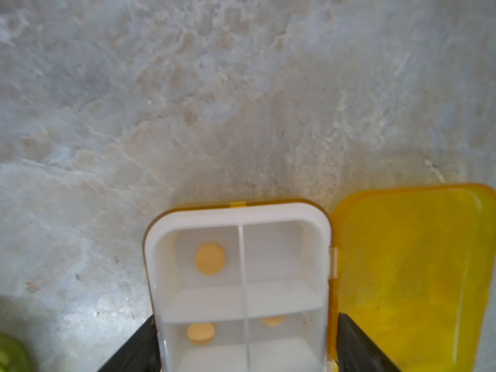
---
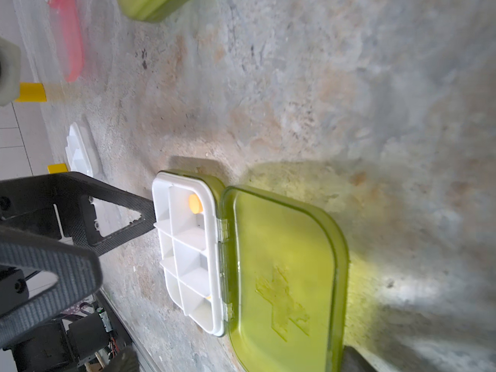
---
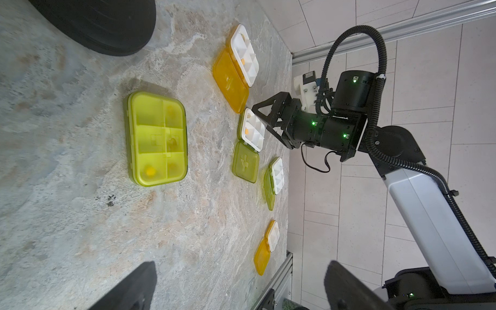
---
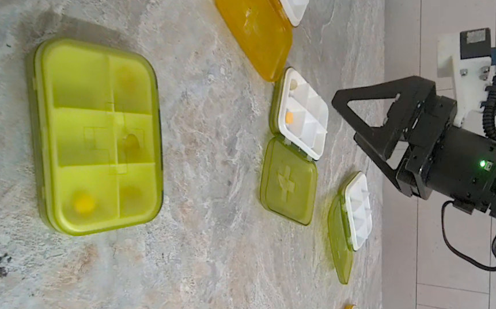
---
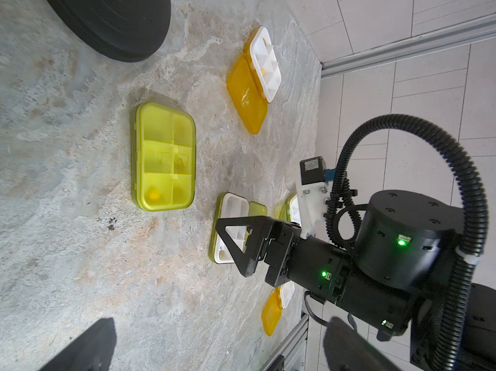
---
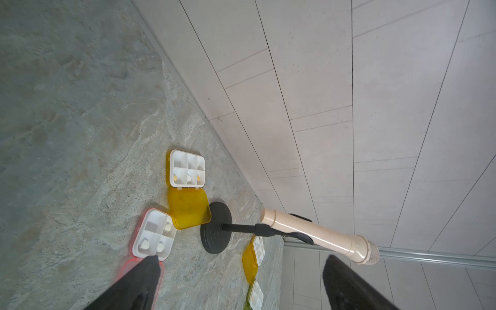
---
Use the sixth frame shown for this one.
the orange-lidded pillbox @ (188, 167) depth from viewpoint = 13.2 inches
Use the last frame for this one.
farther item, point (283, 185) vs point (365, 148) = Point (283, 185)
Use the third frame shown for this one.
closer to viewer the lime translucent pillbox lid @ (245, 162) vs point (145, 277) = Point (145, 277)
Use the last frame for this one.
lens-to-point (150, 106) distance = 11.9 inches
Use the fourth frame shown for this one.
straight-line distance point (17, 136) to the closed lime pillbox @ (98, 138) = 1.4 inches
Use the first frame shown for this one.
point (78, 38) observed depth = 3.3 inches
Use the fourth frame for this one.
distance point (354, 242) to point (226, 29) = 12.2 inches
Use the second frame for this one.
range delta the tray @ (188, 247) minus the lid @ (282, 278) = 1.6 inches
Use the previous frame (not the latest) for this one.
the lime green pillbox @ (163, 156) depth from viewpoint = 7.9 inches
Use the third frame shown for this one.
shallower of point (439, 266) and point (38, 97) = Point (38, 97)
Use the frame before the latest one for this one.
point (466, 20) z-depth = 20.9 inches
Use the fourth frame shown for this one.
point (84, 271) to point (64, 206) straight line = 1.9 inches
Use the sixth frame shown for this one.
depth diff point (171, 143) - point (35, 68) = 5.7 inches
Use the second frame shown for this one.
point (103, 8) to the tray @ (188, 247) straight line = 7.6 inches
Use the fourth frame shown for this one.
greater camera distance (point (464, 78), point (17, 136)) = Point (464, 78)
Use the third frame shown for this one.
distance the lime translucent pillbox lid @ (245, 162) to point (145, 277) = 12.1 inches
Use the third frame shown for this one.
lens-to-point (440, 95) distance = 19.9 inches
